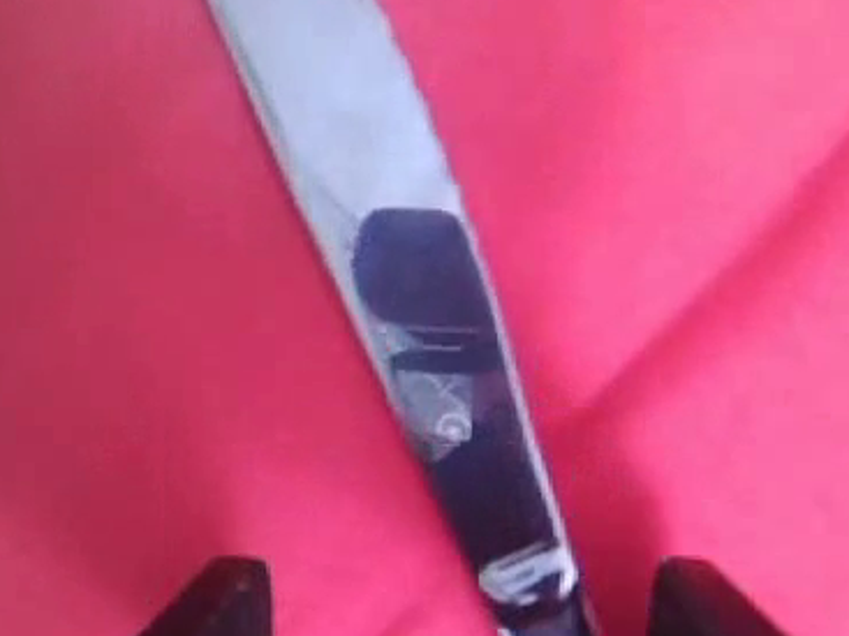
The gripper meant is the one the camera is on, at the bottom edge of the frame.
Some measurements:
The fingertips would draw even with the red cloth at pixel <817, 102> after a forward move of 1.5cm.
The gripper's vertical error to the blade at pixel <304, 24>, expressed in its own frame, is 5.9cm up.
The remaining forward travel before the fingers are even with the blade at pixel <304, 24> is 2.4cm.
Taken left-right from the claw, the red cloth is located 3.8cm to the right.
